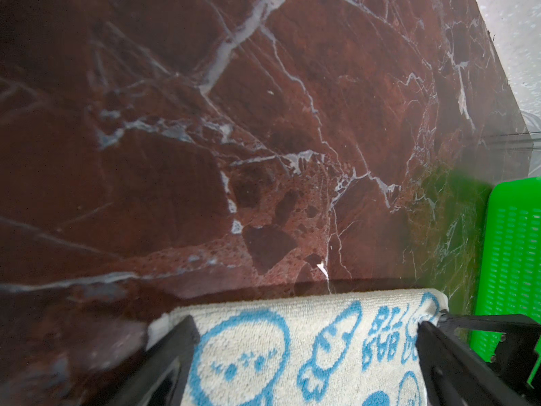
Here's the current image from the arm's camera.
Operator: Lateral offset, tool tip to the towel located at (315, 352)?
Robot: right 0.8 cm
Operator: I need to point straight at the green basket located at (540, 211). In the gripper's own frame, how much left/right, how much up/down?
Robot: right 29.5 cm; down 4.7 cm
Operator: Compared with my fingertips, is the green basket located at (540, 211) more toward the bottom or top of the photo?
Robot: top
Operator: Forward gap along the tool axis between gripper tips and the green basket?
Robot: 18.4 cm
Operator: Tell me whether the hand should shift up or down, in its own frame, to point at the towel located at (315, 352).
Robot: down
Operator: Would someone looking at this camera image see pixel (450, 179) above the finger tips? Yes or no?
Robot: yes
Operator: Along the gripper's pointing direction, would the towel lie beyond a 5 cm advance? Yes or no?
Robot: no
